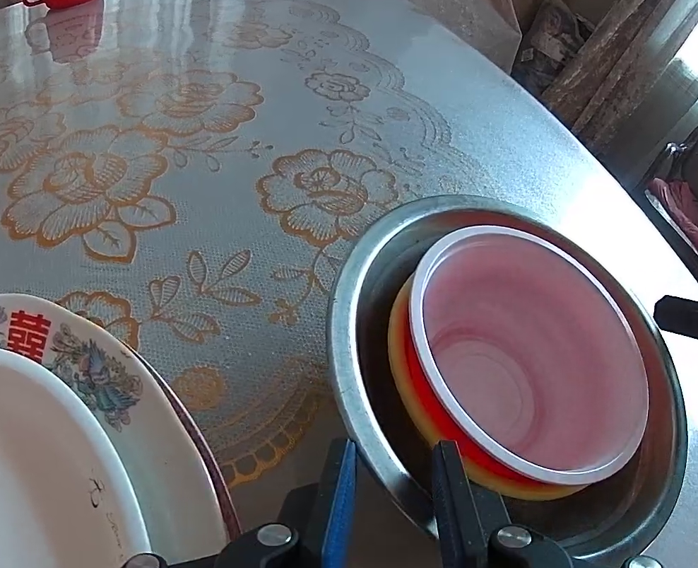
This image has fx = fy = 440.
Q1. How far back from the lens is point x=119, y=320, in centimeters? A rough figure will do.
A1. Maybe 18 cm.

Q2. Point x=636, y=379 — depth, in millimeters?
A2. 146 mm, roughly.

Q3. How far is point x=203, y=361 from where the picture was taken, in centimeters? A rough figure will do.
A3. Somewhere near 18 cm.

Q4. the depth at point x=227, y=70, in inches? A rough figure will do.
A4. 13 in or so.

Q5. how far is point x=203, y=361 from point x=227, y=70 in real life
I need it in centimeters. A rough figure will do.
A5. My estimate is 28 cm.

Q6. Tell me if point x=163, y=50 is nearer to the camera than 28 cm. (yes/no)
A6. No.

